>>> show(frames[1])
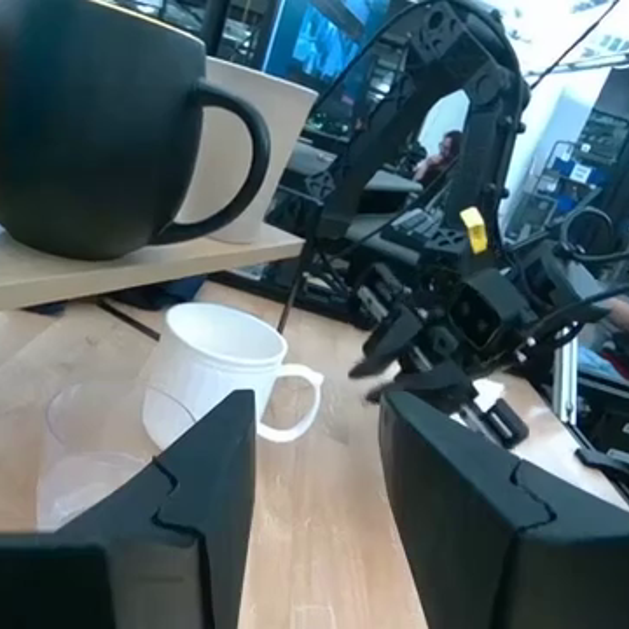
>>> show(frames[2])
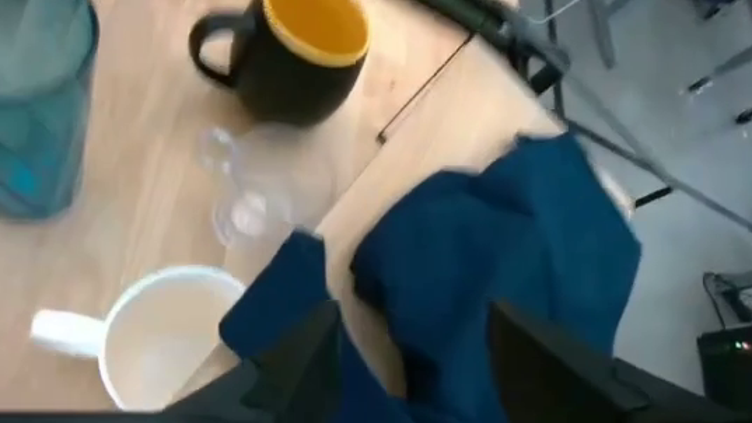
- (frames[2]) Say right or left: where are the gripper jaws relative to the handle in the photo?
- right
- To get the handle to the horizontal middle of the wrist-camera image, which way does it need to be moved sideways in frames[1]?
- right
